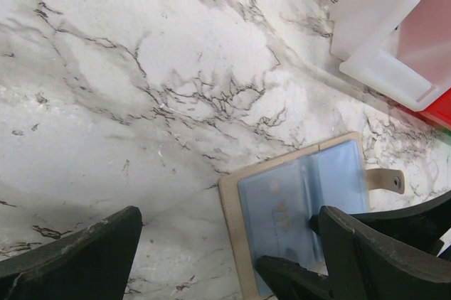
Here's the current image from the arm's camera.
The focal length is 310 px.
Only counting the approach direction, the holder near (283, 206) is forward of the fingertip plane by 5.9 centimeters.
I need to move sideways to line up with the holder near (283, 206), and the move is 3.8 centimeters right.
